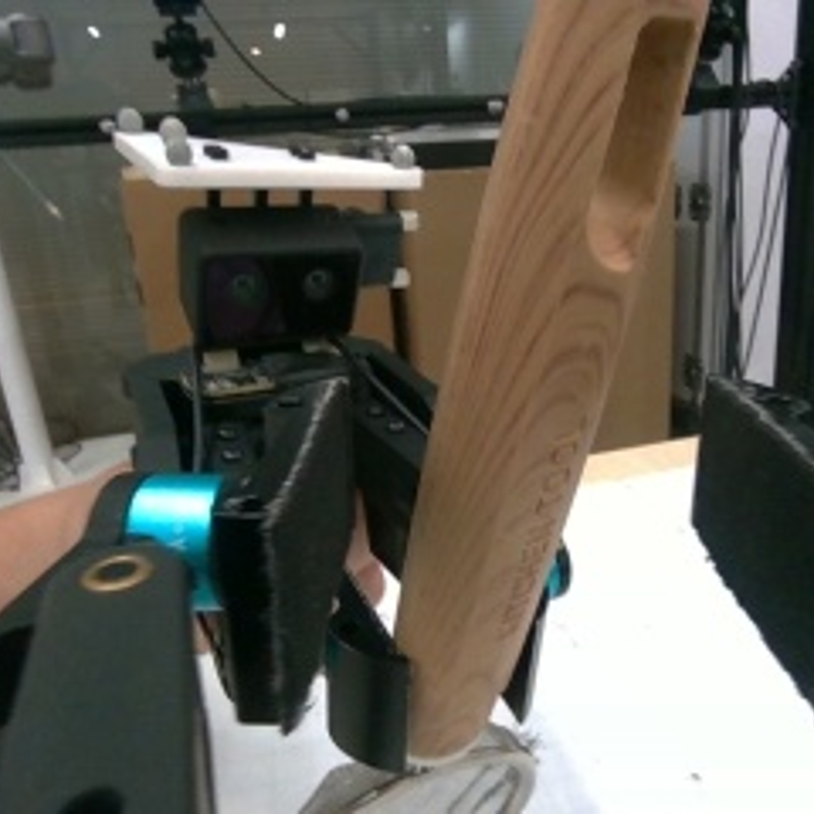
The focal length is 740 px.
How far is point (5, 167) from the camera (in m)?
2.148
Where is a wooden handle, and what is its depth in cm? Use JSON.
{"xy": [608, 59], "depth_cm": 7.4}
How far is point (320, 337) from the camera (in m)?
0.204
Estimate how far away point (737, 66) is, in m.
1.261
